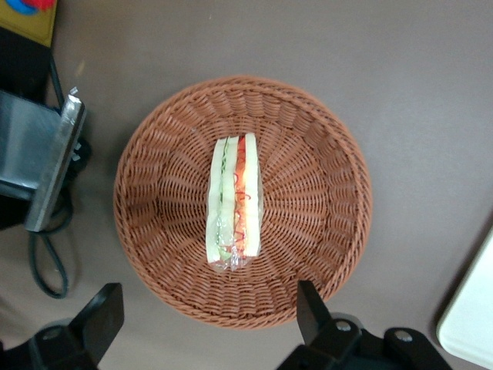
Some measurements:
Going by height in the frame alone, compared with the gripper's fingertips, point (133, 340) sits lower.
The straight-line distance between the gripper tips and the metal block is 0.263 meters.
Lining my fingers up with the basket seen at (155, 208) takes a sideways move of 0.108 meters left.
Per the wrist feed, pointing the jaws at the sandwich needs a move up.
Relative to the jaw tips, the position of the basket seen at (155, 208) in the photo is higher.
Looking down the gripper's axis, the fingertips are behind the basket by 0.225 meters.
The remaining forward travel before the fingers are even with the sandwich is 0.132 meters.
